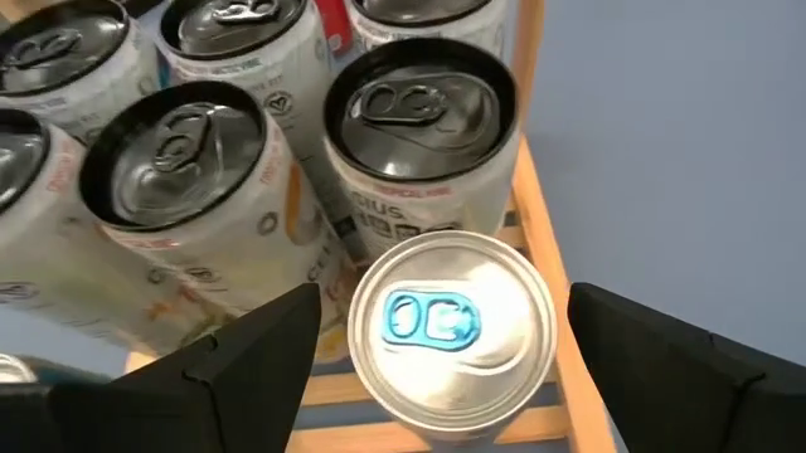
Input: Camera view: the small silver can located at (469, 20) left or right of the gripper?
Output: right
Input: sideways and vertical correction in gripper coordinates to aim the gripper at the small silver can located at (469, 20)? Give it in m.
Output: 0.012 m to the right, then 0.077 m up
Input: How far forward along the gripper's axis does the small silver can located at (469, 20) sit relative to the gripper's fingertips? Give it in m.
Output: 0.066 m
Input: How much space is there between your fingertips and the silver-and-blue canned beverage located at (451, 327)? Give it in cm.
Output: 1.2 cm
